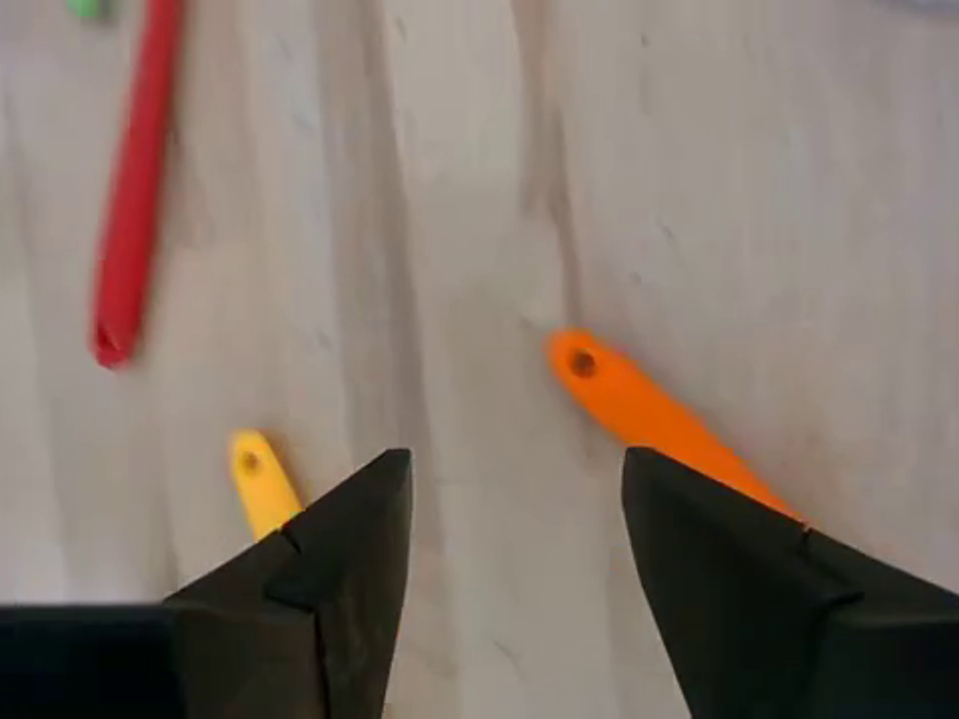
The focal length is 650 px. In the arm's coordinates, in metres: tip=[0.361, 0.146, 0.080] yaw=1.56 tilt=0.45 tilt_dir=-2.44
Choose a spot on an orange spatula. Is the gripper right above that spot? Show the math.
Orange spatula: pixel (660, 424)
Going straight down, the gripper lands at: (574, 419)
Gap right in the image ≈ 0.024 m
Gap up in the image ≈ 0.000 m
Image right, in the arm's axes = (cos(yaw), sin(yaw)) = (cos(1.56), sin(1.56)) = (0.011, 1.000)
Image up, in the arm's axes = (-sin(yaw), cos(yaw)) = (-1.000, 0.011)
Move = gap right × image right + gap up × image up = 0.024 × (0.011, 1.000) + 0.000 × (-1.000, 0.011) = (0.000, 0.024) m
New position = tip + move = (0.361, 0.146) + (0.000, 0.024) = (0.361, 0.170) m
Length of the move = √(0.000² + 0.024²) = 0.024 m
Lined up (within 0.02 m)? 0.024 ≥ 0.02, so no
